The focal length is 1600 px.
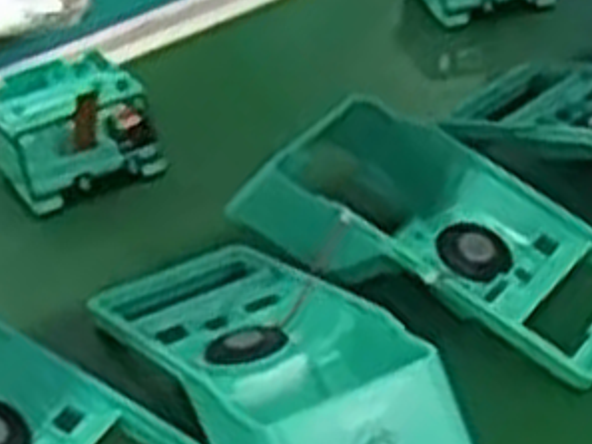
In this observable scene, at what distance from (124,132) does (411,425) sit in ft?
0.890

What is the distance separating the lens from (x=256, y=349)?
65.9cm

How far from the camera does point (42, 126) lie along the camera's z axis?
0.776 meters

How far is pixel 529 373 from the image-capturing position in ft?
2.136

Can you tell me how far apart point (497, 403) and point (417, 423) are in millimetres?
60

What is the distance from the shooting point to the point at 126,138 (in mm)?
794

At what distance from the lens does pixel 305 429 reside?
22.52 inches

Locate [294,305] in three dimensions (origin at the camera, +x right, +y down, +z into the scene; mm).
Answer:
(-1, 35, 668)

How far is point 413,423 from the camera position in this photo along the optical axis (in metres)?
0.585

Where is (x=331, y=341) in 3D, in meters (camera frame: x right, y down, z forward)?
(0.015, 0.048, 0.652)

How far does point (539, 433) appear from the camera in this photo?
636 millimetres

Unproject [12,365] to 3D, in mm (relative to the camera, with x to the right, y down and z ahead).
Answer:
(-113, 57, 640)

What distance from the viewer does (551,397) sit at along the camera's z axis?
2.124 ft

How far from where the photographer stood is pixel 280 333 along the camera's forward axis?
66.1cm
